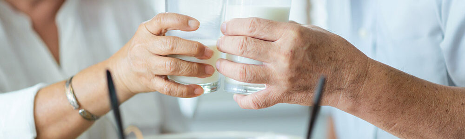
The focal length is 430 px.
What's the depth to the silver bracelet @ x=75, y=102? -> 499 mm
